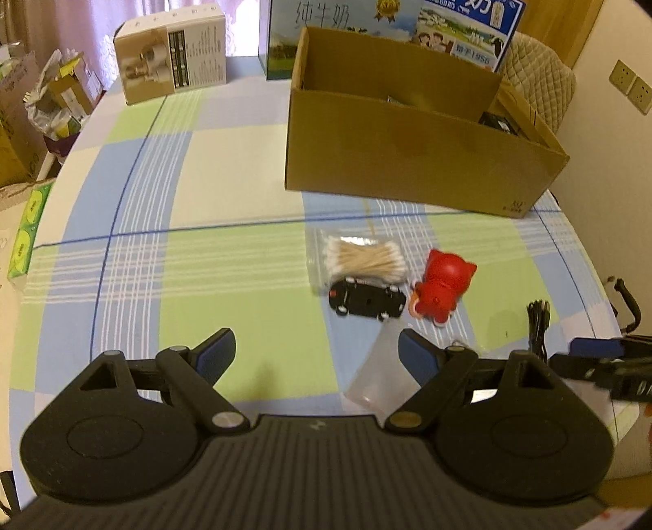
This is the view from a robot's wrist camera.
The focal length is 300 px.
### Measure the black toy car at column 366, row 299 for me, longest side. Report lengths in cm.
My estimate is 6.7 cm.

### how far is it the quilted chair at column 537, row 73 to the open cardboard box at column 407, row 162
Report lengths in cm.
Looks like 69.6 cm.

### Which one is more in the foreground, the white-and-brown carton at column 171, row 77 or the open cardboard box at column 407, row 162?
The open cardboard box is the nearer one.

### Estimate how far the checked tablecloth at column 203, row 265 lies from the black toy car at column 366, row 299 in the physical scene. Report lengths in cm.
Estimated: 15.2 cm.

